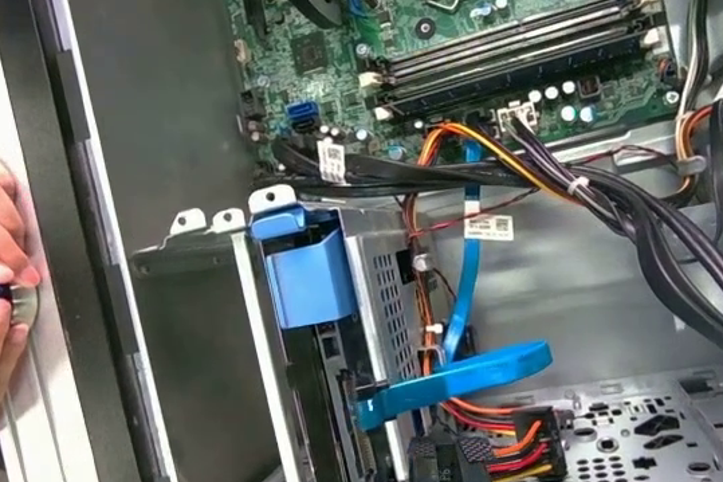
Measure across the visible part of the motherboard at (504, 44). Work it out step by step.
True size ~ 25.0 cm
Endpoints: (235, 44), (670, 44)
Size in the image = 670 - 235 = 435 px
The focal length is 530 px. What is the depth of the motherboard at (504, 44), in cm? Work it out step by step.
Distance = focal length * true size / size in the image = 530 * 25.0 / 435 = 30.5 cm
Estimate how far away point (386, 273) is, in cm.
22.1
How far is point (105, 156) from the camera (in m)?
0.200
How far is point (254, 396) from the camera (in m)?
0.277
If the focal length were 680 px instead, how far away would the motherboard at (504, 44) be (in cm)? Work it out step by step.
Distance = focal length * true size / size in the image = 680 * 25.0 / 435 = 39.1 cm
